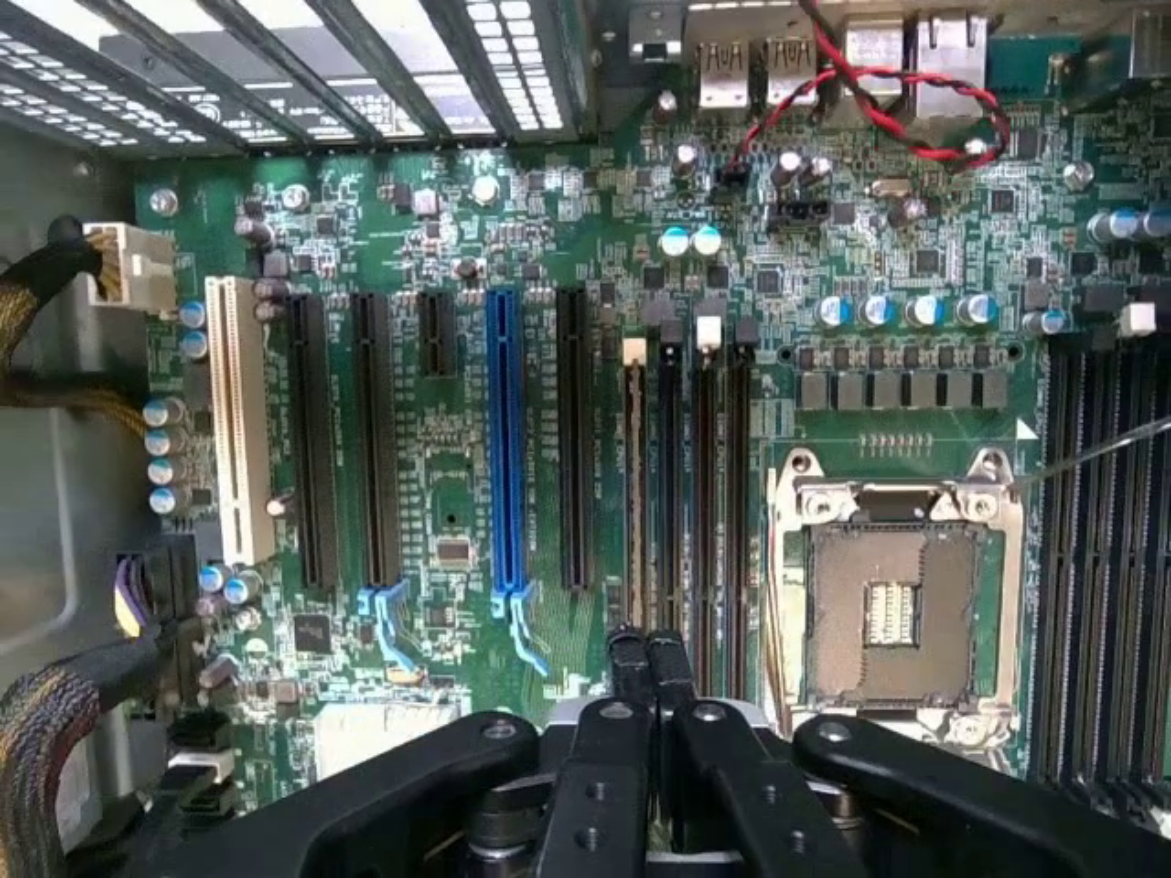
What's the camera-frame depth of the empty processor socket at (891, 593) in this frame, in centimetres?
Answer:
About 21.8 centimetres.
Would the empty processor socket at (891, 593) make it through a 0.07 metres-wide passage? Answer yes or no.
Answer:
Yes.
